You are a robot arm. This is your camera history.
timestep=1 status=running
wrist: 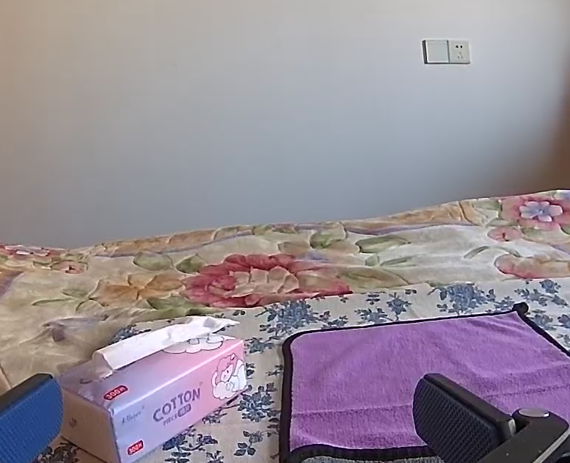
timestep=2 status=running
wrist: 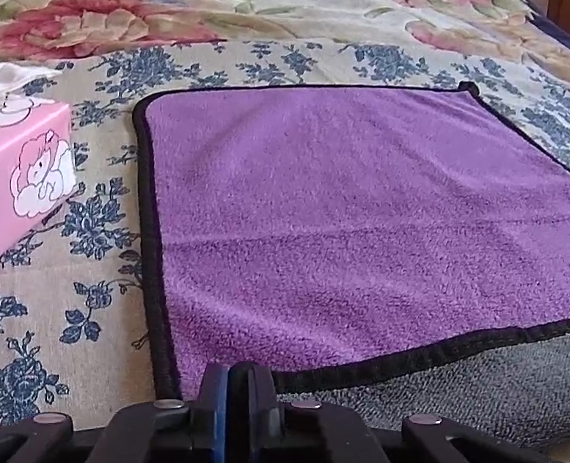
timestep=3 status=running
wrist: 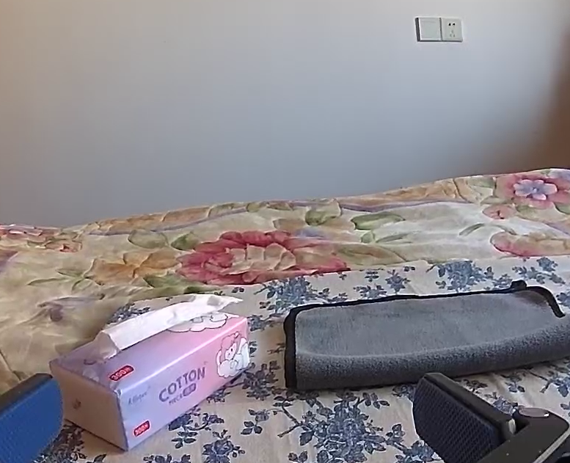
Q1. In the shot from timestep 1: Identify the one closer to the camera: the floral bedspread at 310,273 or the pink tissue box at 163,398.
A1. the pink tissue box

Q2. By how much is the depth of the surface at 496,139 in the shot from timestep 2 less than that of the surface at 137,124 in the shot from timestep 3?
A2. 139.2cm

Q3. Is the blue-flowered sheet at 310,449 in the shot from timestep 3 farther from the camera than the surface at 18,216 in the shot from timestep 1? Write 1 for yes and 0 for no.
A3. 0

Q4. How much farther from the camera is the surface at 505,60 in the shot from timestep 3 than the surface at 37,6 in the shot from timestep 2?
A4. 117.8cm

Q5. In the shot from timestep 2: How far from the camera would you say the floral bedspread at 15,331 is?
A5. 19.1cm

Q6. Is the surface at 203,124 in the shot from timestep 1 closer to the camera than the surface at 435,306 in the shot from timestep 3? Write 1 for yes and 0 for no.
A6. 0

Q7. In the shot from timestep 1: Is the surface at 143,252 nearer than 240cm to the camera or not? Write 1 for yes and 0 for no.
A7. 1

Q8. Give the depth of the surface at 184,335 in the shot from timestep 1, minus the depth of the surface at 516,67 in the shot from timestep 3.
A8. -139.1cm

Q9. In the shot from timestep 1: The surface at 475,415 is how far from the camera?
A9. 10.7cm

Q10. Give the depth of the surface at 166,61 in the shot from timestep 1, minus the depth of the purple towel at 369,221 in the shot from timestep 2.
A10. 146.1cm

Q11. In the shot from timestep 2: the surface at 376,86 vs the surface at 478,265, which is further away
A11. the surface at 376,86

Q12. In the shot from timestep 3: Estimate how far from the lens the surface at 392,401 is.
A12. 42.1cm

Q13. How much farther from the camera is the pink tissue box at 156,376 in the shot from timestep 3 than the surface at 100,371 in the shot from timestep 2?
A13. 20.3cm

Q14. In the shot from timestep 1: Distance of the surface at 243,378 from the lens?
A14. 47.8cm

